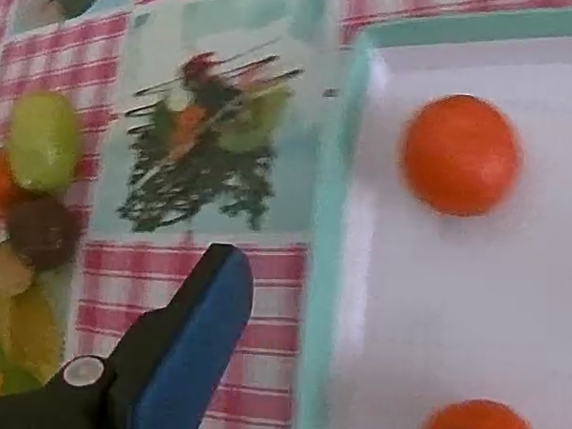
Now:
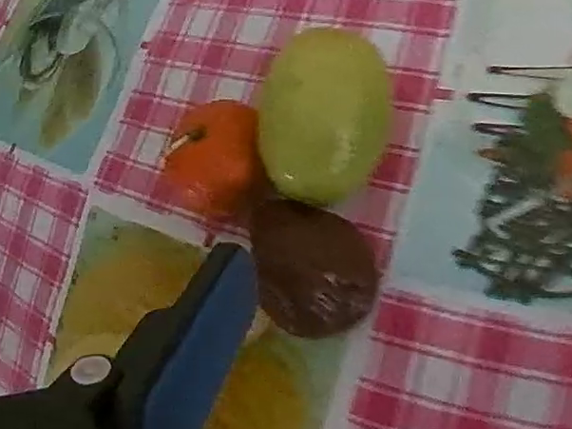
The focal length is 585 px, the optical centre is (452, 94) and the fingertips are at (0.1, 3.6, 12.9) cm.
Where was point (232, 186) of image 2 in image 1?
[3, 195]
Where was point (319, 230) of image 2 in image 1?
[35, 206]
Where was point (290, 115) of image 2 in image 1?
[15, 143]
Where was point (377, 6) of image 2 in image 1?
[84, 72]
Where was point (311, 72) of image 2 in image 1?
[24, 115]
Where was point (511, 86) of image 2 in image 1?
[146, 101]
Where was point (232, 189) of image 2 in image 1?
[3, 197]
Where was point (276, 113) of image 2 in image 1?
[11, 144]
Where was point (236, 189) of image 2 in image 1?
[5, 197]
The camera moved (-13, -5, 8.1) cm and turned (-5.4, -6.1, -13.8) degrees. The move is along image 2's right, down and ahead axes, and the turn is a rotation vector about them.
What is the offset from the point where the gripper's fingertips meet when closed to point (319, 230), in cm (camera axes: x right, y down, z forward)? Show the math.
In image 1: (35, 206)
Lens distortion: too large to triangulate
Estimated depth ≈ 14.4 cm
Right of the camera ≈ -3.4 cm
Down from the camera ≈ 3.5 cm
Offset = (right, down, depth) − fingertips = (-3.4, 3.5, 14.4) − (0.1, 3.6, 12.9) = (-3.5, -0.1, 1.5) cm
If I closed now, would that point be between the fingertips? maybe
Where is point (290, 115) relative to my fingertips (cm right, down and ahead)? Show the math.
In image 1: (15, 143)
Lens distortion: too large to triangulate
Estimated depth ≈ 15.0 cm
Right of the camera ≈ -4.3 cm
Down from the camera ≈ 0.6 cm
Offset = (right, down, depth) − fingertips = (-4.3, 0.6, 15.0) − (0.1, 3.6, 12.9) = (-4.4, -3.0, 2.1) cm
If I closed now, would that point be between the fingertips? no
